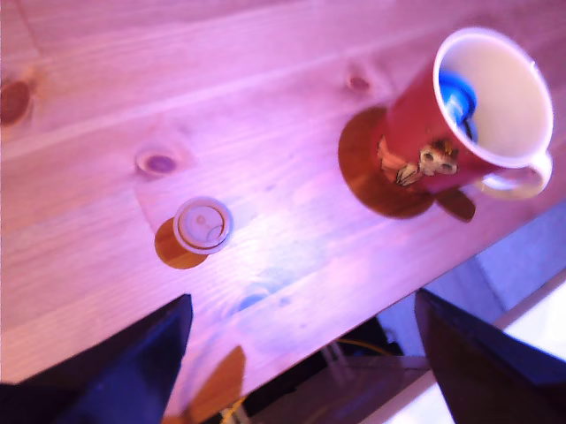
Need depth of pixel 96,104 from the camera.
9 inches
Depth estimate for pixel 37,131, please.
9 inches
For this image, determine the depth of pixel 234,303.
9 inches
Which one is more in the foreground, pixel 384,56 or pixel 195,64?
Pixel 195,64
